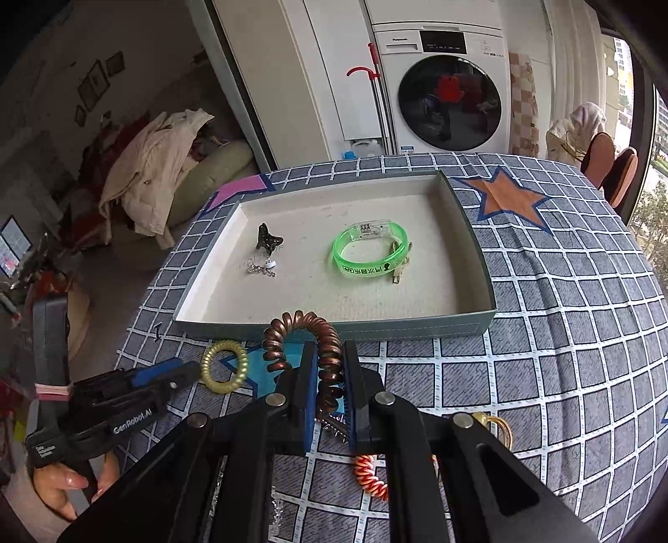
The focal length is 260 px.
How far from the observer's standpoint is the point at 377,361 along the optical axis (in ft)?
0.628

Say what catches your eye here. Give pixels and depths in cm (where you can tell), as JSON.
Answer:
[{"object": "red-handled mop", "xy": [373, 96]}, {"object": "blue-grey grid tablecloth", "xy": [563, 334]}, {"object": "pale sofa", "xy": [217, 176], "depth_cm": 85.3}, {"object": "cream coat", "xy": [150, 171], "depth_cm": 83.0}, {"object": "white front-loading washing machine", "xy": [449, 90], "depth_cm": 79.5}]

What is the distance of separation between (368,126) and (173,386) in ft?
4.406

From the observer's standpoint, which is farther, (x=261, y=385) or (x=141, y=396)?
(x=261, y=385)

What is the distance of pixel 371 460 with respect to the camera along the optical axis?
0.139 metres

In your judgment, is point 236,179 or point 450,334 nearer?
point 450,334

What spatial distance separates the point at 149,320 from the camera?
0.981 feet

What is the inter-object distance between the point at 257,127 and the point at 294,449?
3.894ft

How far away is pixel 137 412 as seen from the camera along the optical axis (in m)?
0.118

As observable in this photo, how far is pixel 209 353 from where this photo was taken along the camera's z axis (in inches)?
9.04

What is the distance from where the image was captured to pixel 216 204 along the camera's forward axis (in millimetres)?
459

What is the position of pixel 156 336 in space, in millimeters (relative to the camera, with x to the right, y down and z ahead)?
(-222, 66, 276)

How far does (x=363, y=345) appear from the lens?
204 mm

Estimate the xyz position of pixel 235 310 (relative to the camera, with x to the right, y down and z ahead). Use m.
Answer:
(-0.097, 0.027, 0.260)

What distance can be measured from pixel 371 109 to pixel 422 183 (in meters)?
1.042

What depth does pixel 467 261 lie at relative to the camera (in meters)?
0.213

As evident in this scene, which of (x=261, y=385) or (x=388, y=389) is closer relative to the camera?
(x=388, y=389)

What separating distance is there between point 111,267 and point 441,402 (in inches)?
78.82
